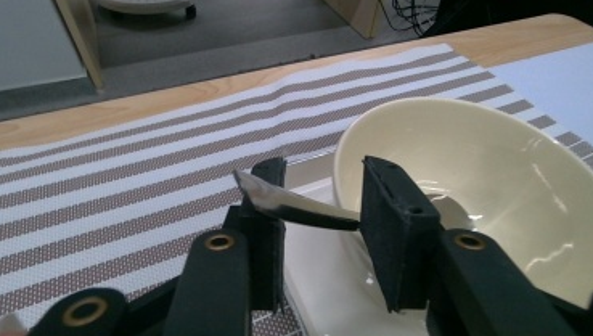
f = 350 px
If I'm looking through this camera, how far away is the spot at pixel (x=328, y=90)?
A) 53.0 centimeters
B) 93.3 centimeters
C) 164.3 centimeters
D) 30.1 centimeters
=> D
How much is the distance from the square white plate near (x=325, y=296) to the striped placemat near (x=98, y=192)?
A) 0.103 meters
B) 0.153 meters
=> B
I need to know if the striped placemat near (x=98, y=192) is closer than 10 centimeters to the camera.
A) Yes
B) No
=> B
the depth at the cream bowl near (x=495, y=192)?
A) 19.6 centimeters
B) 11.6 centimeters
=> A
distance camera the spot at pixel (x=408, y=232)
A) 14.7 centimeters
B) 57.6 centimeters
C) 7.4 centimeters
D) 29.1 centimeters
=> C
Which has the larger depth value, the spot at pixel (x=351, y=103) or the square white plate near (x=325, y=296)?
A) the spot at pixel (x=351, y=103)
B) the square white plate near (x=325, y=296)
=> A
